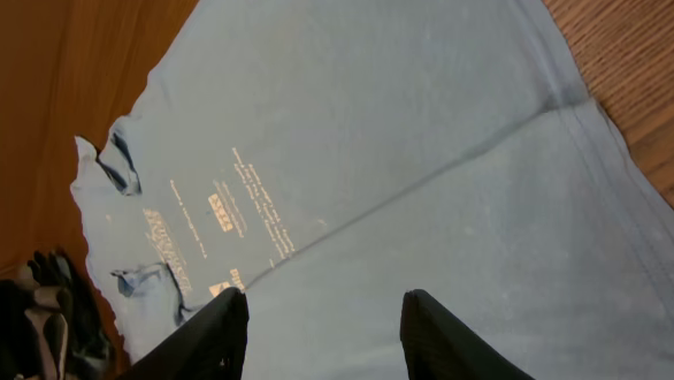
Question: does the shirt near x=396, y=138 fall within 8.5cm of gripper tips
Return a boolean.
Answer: False

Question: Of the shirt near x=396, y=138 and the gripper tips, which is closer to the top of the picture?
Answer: The shirt near x=396, y=138

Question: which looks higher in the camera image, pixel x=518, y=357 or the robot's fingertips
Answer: The robot's fingertips

